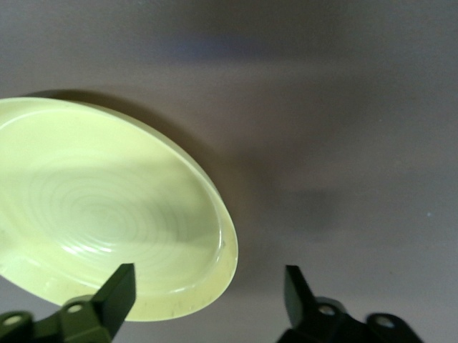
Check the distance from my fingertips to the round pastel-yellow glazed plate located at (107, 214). 8.1 cm
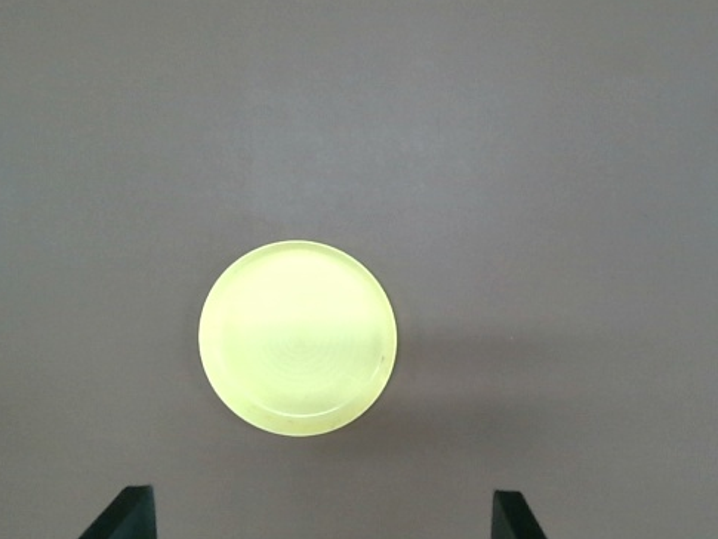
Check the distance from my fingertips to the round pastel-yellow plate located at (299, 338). 39.2 cm
